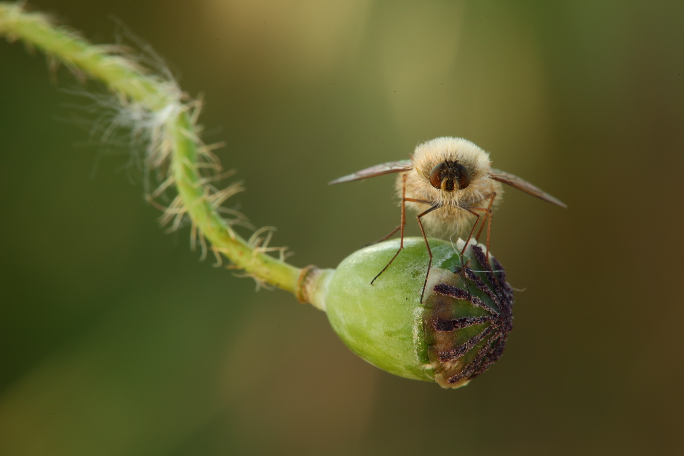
Input: Determine the length of the green poppy seed pod. (in inches)
Output: 0.6 in
Input: How wide do my fingers need to spread to hold the green poppy seed pod, in inches?
Output: 0.4 in
Input: Estimate the distance from the camera to the green poppy seed pod.
a. 2.8 in
b. 6.2 in
c. 4.2 in
d. 1.9 in
Output: d. 1.9 in
